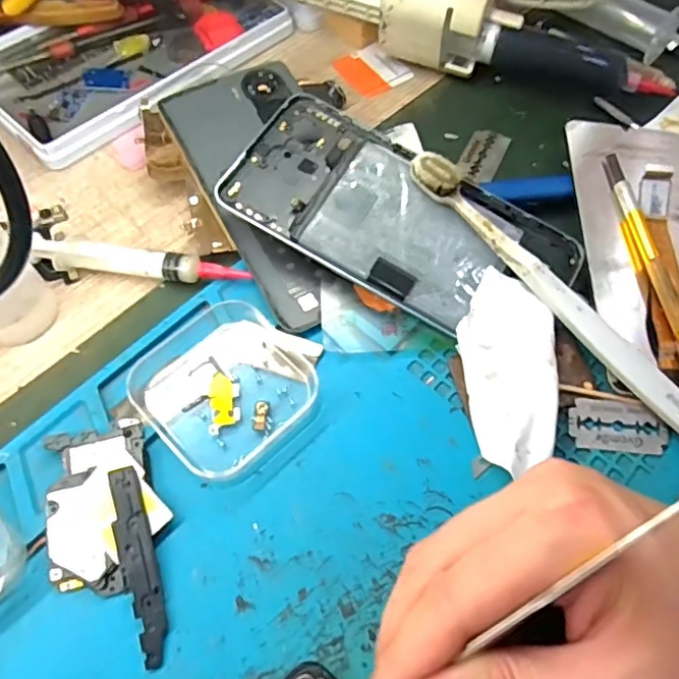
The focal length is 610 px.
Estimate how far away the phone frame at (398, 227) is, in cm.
29.2
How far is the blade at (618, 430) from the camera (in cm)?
26.5
